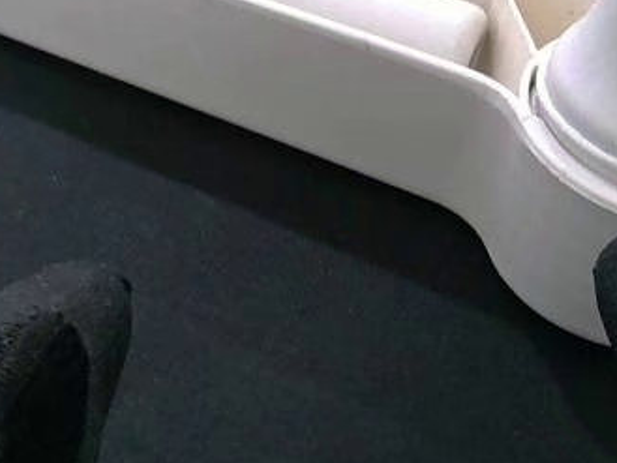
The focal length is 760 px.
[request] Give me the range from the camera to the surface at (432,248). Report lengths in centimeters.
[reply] 16.7 cm
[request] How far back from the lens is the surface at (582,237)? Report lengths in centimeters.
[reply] 12.6 cm
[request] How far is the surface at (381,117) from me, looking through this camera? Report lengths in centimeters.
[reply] 15.5 cm
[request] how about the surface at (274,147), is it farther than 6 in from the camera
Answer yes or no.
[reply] yes
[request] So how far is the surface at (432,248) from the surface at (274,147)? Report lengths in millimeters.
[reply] 47 mm
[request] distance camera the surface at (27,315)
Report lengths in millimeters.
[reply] 77 mm
